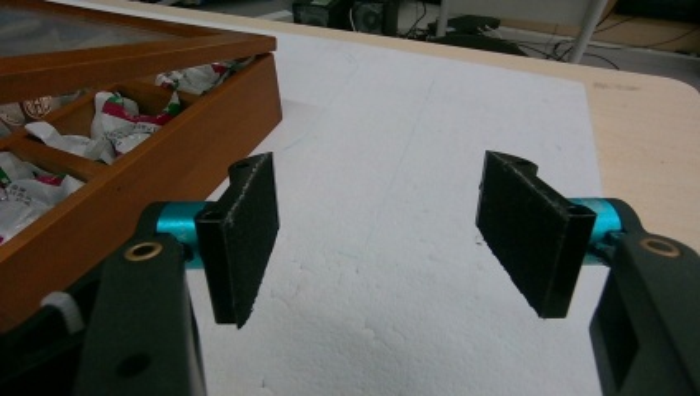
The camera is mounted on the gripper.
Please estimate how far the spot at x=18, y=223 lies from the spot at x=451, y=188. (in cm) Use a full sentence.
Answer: From the spot at x=18, y=223 to the spot at x=451, y=188 it is 20.8 cm.
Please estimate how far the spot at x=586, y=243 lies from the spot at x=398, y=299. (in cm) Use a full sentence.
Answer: From the spot at x=586, y=243 to the spot at x=398, y=299 it is 10.6 cm.
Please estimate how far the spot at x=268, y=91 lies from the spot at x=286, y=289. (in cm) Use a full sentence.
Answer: From the spot at x=268, y=91 to the spot at x=286, y=289 it is 13.9 cm.
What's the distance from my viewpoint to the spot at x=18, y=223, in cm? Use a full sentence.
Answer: Relative to the camera, the spot at x=18, y=223 sits at a depth of 13.6 cm.
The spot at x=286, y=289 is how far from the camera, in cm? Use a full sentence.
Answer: The camera is separated from the spot at x=286, y=289 by 17.2 cm.
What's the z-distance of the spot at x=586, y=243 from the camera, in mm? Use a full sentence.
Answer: From where the picture was taken, the spot at x=586, y=243 is about 73 mm away.
